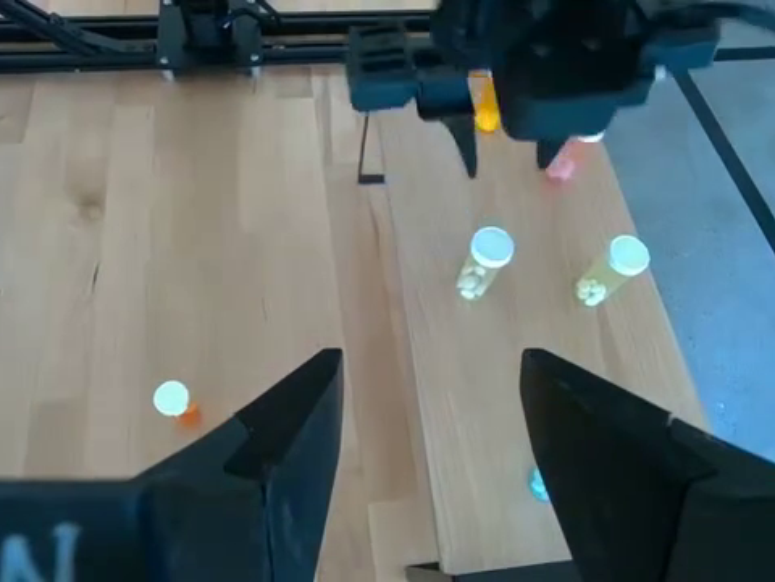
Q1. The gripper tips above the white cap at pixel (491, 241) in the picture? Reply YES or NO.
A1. NO

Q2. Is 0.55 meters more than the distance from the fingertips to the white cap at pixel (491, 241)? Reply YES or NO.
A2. YES

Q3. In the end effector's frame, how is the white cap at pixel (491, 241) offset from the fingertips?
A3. right 0.063 meters, then down 0.033 meters, then forward 0.221 meters

